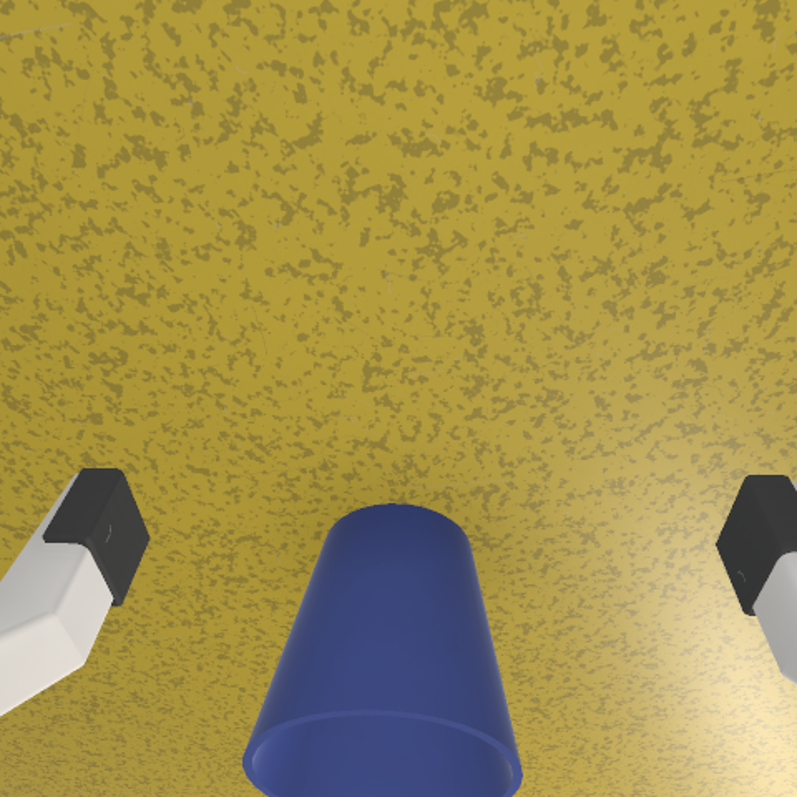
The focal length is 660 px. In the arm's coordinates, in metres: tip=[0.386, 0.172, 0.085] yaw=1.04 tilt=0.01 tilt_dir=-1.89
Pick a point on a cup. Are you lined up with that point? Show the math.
Cup: pixel (387, 656)
Going straight down, the gripper lands at: (436, 249)
Error right in the picture ~ -0.012 m
Error up in the picture ~ -0.094 m
Picture right, in the arm's axes = (cos(yaw), sin(yaw)) = (cos(1.04), sin(1.04)) = (0.506, 0.862)
Picture up, in the arm's axes = (-sin(yaw), cos(yaw)) = (-0.862, 0.506)
Move = error right * picture right + error up * picture up = -0.012 * (0.506, 0.862) + (-0.094) * (-0.862, 0.506) = (0.075, -0.058) m
New position = tip + move = (0.386, 0.172) + (0.075, -0.058) = (0.461, 0.114) m
Distance to move = sqrt(0.075**2 + (-0.058)**2) = 0.095 m
Lined up (within 0.02 m)? 0.095 >= 0.02, so no
